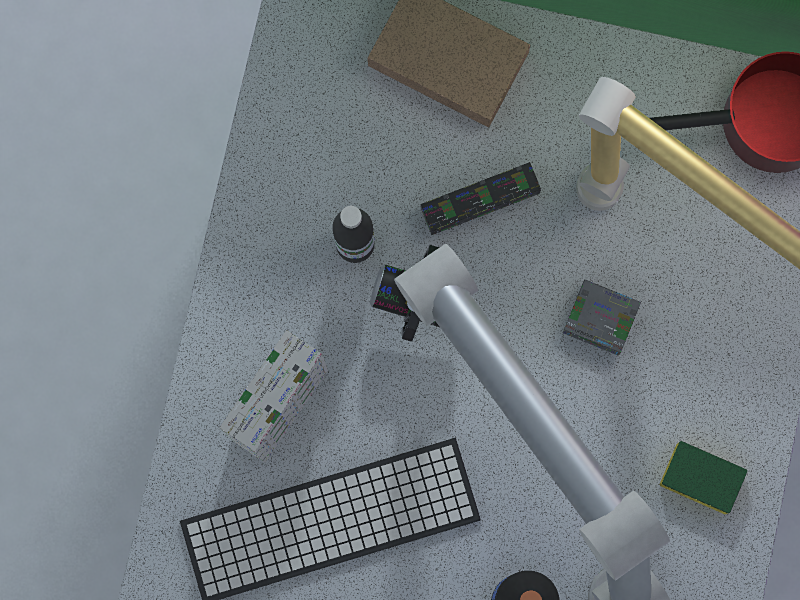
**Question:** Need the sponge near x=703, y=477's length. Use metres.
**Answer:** 0.11

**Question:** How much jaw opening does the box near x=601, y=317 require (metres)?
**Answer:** 0.09

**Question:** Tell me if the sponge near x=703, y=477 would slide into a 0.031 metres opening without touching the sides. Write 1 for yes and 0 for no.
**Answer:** 0

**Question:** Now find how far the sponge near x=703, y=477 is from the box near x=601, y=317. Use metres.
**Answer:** 0.28

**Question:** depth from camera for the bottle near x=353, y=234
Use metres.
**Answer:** 3.17

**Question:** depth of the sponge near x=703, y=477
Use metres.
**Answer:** 3.25

